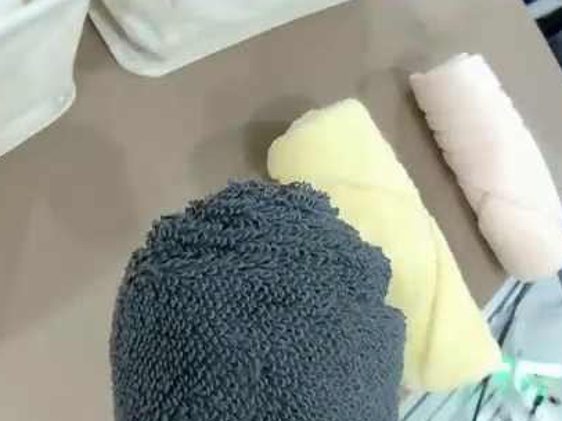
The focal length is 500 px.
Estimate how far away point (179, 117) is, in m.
0.341
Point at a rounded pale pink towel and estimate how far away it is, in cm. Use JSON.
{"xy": [487, 144], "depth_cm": 38.6}
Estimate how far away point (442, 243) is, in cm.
33.3
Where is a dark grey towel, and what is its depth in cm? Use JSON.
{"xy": [256, 341], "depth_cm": 9.4}
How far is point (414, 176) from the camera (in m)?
0.426
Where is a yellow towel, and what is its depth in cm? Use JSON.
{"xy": [334, 148], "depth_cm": 30.9}
